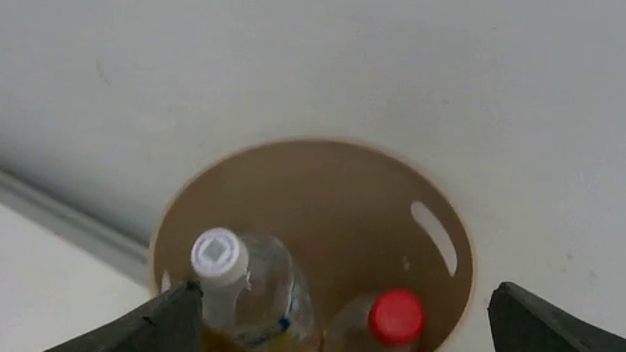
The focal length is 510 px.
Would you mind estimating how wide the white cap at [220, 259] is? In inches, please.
about 1.3 in

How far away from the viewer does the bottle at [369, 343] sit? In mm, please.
about 312 mm

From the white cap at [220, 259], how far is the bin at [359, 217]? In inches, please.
about 5.1 in

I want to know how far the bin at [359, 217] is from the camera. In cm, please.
about 39.4 cm

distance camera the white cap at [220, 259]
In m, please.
about 0.297 m

